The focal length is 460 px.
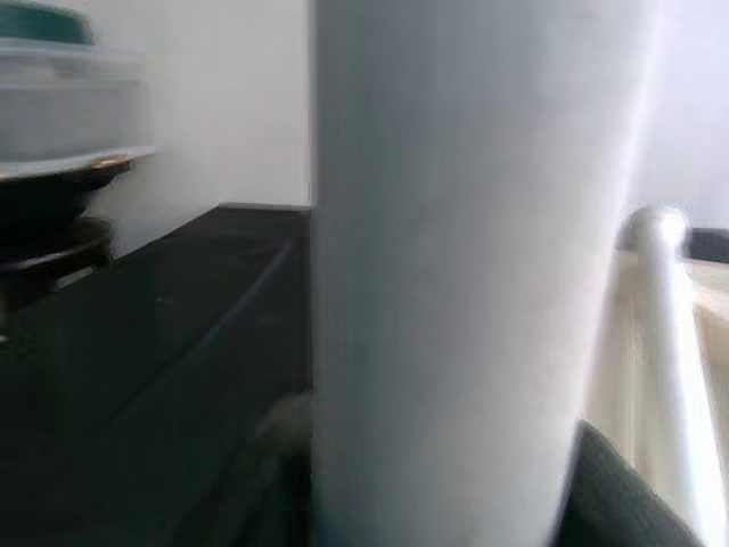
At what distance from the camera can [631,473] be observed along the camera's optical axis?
0.064 metres

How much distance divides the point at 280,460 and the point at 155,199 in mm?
890

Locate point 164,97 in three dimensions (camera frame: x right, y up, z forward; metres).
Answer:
(-0.348, 0.301, 0.799)

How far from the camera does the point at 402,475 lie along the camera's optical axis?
6.2 centimetres

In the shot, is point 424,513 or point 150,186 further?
point 150,186

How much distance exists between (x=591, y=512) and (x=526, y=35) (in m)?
0.059

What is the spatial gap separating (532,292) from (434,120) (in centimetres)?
2.4

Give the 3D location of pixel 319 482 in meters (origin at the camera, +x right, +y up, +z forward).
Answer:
(-0.007, -0.031, 0.067)

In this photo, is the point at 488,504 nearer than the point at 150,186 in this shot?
Yes

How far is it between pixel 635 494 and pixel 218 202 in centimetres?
87.1

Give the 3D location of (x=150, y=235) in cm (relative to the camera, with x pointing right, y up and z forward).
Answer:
(-40.6, 6.6, 87.5)

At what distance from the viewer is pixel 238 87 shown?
2.601 feet

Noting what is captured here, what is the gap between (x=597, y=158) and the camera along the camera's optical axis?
0.179 feet

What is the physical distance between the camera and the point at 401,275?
56mm

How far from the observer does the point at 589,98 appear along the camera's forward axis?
0.169ft

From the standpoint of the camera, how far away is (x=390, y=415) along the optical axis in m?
0.061

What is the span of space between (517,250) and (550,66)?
0.067ft

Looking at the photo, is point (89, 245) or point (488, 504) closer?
point (488, 504)

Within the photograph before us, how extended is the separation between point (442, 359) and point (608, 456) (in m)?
0.030

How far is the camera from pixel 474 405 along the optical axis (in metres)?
0.061

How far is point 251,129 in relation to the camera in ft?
2.663
